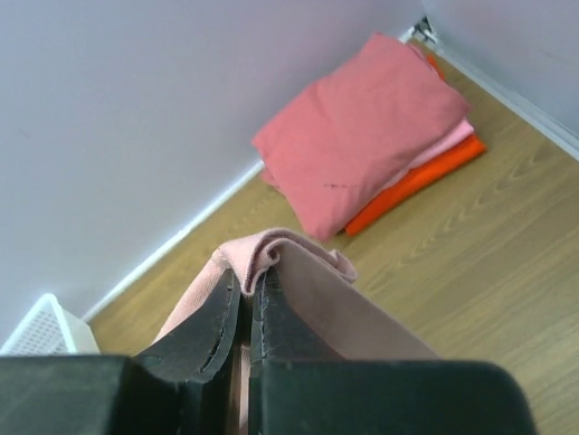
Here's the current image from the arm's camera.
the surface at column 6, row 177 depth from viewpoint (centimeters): 61.2
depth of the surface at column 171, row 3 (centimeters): 54.8
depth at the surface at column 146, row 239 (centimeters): 81.3
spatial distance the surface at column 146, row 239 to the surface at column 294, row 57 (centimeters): 41.9
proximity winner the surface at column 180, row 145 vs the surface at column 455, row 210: surface at column 455, row 210
